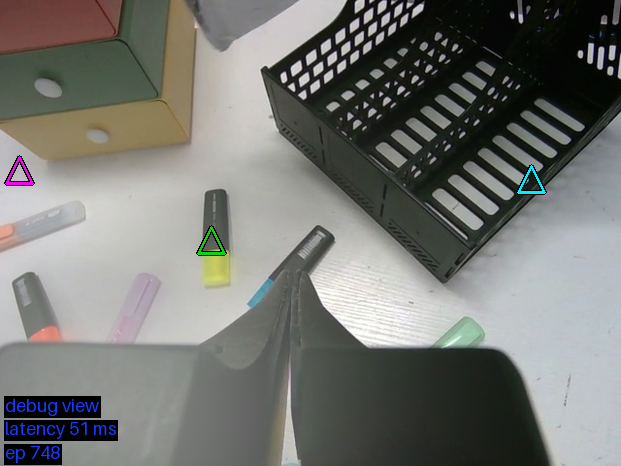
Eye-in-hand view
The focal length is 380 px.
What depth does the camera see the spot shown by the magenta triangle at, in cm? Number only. 46.4
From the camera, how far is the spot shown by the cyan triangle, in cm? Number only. 38.3
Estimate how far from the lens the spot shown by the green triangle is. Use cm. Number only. 38.3
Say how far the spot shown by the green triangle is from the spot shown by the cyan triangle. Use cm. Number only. 33.0
